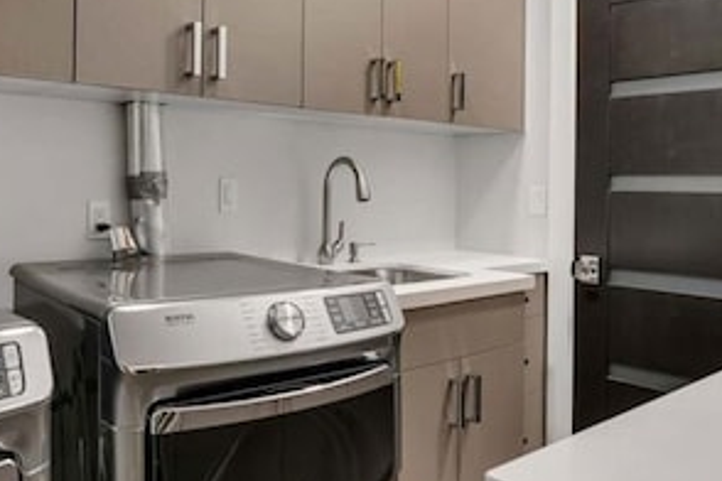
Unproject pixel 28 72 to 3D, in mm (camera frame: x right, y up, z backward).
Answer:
(-730, 368, -1376)

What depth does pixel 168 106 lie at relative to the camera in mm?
1976

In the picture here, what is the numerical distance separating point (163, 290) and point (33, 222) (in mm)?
611

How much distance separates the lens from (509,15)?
9.04 ft

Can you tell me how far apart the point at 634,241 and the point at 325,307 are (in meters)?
1.50

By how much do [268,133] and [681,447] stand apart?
1744 mm

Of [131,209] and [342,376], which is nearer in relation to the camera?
[342,376]

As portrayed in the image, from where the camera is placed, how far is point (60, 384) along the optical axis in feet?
4.50

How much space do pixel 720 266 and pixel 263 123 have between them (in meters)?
1.50

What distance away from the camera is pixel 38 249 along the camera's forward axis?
1.72 metres

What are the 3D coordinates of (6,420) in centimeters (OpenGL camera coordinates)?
(-51, -26, -94)

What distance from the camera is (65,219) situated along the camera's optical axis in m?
1.78

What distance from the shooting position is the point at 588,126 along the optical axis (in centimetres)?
267

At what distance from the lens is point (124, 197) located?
1898 millimetres

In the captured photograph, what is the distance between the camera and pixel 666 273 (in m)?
2.53

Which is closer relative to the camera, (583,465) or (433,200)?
(583,465)

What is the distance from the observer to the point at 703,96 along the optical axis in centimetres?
240

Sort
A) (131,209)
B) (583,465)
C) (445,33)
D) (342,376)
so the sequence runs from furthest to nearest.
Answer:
(445,33)
(131,209)
(342,376)
(583,465)

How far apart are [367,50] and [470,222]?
113 cm

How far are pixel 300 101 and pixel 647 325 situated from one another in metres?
1.44

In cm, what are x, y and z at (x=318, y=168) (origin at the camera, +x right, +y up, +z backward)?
(-17, 27, -248)

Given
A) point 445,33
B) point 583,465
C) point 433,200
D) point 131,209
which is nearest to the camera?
point 583,465

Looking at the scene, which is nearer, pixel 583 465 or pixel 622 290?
pixel 583 465
